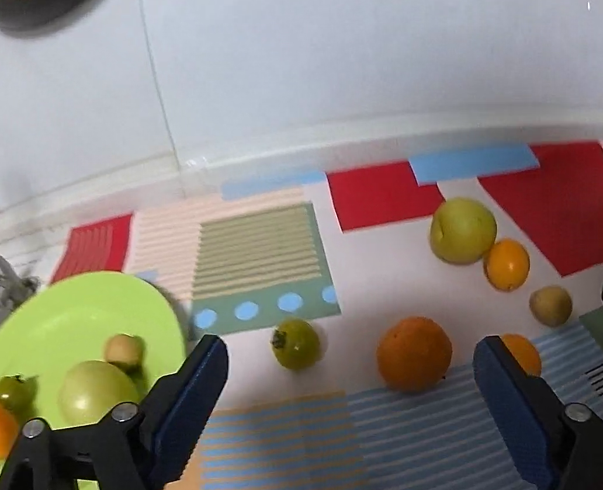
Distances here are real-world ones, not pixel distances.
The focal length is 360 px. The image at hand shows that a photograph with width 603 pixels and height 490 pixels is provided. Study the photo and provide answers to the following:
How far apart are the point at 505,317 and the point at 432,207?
0.14m

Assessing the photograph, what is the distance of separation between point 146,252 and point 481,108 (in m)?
0.39

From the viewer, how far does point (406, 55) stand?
0.31 metres

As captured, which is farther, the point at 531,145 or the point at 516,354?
the point at 531,145

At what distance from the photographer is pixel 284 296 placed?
0.26 meters

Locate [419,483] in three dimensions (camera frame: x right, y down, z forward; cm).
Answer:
(5.4, 11.8, 14.2)

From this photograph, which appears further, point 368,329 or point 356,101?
point 356,101

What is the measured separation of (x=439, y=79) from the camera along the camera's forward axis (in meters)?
0.33

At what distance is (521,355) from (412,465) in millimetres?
82

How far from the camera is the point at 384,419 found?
0.17 m

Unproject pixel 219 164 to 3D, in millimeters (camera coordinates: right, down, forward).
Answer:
(-85, -81, 354)

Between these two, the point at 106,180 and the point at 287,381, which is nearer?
the point at 287,381

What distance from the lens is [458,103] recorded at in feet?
1.14

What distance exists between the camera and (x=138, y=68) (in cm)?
29.1

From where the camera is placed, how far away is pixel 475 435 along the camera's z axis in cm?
15.4

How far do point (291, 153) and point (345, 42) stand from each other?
0.12m

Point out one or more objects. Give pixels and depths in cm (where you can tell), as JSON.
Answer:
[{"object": "green tomato", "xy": [16, 391]}, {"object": "small tan fruit", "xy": [124, 350], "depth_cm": 20.3}, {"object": "lime green plate", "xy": [63, 314], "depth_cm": 25.7}, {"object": "large green apple", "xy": [463, 230], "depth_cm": 22.9}]

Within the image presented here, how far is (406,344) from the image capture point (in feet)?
0.56
